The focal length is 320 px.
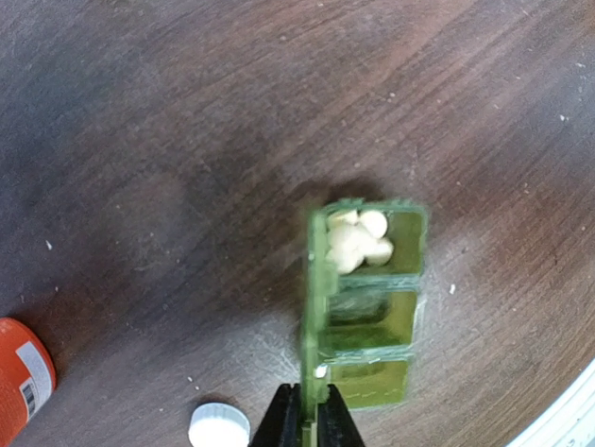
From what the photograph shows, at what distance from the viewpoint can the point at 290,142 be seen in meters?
0.125

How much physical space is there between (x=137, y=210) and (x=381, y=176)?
0.340ft

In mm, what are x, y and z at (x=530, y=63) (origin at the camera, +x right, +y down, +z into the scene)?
(128, -90, 128)

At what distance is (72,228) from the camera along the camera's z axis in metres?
0.121

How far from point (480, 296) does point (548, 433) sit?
0.569 ft

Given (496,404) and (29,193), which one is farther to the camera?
(496,404)

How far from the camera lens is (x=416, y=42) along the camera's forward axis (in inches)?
4.86

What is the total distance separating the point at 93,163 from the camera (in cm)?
11.9

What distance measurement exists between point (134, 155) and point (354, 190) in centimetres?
9.4

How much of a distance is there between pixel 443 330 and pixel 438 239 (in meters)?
0.047

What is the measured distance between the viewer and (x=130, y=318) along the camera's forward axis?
128 millimetres

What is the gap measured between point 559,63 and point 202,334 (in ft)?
0.809

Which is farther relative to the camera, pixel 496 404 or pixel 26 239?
pixel 496 404

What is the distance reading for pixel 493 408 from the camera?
0.496 feet

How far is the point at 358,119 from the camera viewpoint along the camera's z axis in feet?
0.413

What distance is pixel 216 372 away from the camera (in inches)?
5.27

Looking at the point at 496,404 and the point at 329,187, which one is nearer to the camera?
the point at 329,187

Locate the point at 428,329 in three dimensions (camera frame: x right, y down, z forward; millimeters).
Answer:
(63, 51, 139)

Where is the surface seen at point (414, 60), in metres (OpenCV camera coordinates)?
(0.052, -0.074, 0.124)

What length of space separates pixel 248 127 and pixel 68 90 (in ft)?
0.299

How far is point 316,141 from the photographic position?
12.6cm
